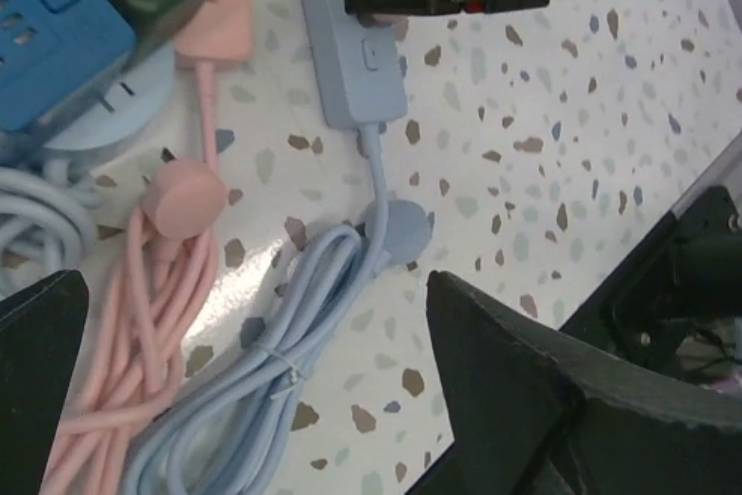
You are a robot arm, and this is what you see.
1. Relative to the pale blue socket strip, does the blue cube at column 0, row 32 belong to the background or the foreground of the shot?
the foreground
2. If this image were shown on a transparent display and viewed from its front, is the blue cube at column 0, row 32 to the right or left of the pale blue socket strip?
left
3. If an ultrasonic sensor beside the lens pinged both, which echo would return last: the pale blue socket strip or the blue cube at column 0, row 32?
the pale blue socket strip
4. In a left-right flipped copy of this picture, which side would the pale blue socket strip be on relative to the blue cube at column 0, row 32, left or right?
left
